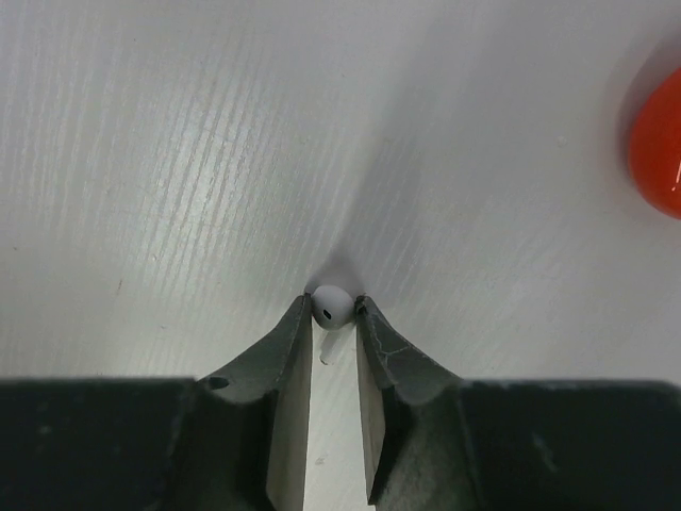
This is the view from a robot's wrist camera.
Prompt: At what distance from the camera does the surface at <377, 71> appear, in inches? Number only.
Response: 4.8

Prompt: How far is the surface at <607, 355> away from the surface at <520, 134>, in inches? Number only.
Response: 3.6

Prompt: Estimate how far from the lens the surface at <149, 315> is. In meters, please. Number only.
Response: 0.155

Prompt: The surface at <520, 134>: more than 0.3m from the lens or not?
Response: No.

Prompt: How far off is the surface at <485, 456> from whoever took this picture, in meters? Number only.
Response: 0.034

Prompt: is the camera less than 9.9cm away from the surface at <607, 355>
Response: No.

